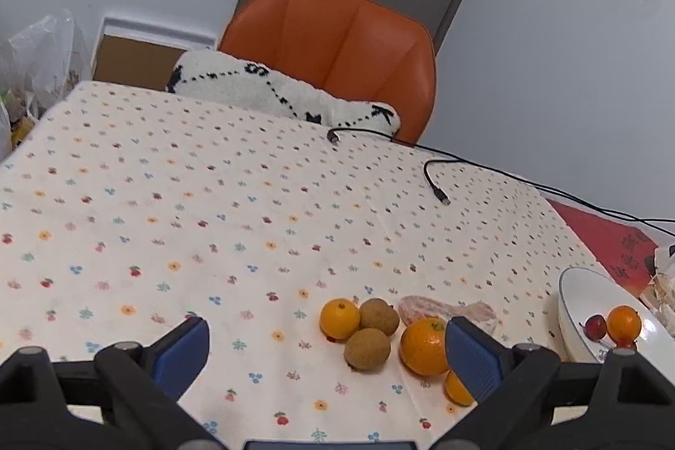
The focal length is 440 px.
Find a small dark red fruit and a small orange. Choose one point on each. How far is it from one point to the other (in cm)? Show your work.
Small dark red fruit: at (593, 327), depth: about 36.5 cm
Small orange: at (338, 316), depth: about 26.2 cm
Gap in the image plane: about 25.7 cm
Depth gap = 36.5 - 26.2 = 10.3 cm
Distance = sqrt(gap in the image plane^2 + depth gap^2) = sqrt(25.7^2 + 10.3^2) = 27.7 cm
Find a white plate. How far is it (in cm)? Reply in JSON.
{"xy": [587, 292], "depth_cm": 40.9}
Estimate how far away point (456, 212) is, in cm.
49.9
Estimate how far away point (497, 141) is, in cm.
143.5
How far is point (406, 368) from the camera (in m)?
0.270
